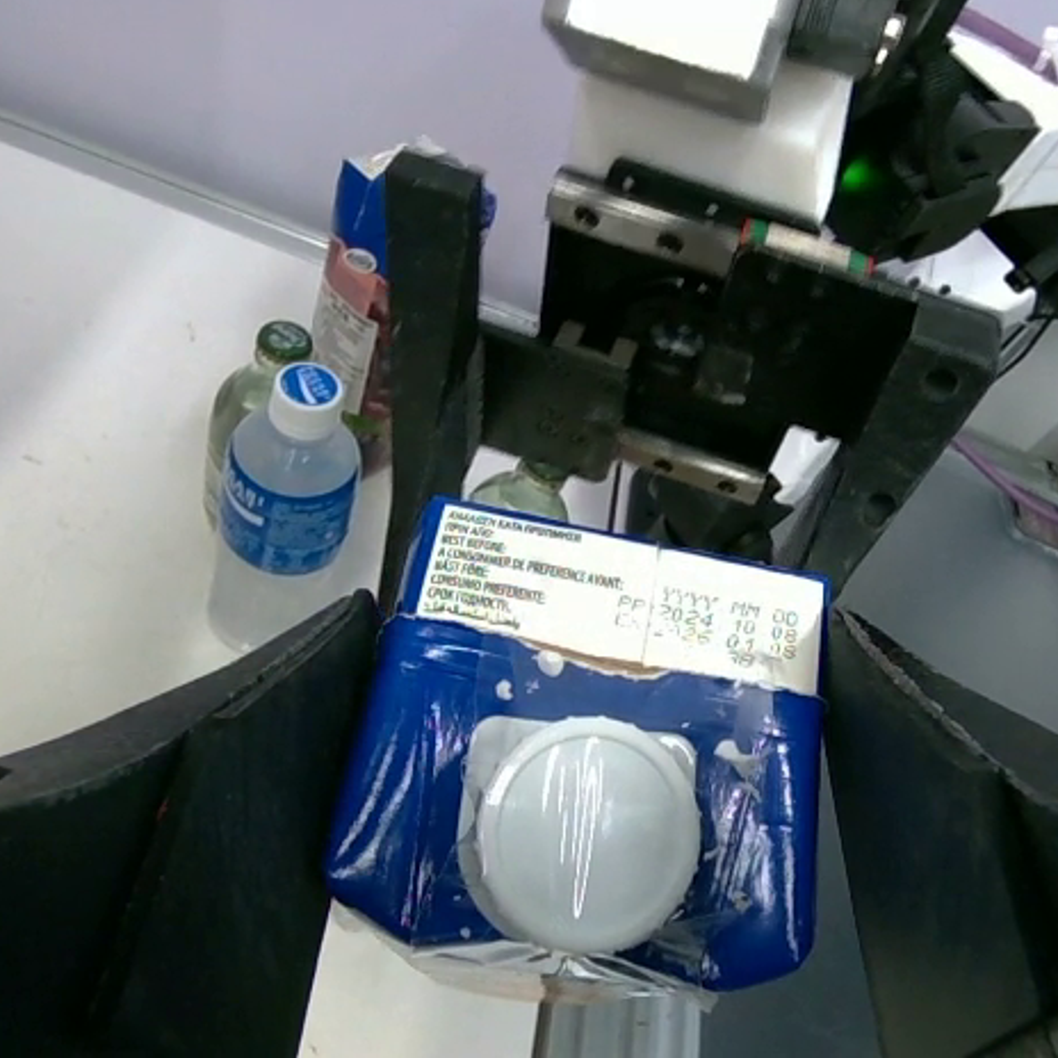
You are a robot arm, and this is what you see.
[request] To grasp the cap at pixel column 587, row 831, what opening width is needed in cm?
[reply] 2.7 cm
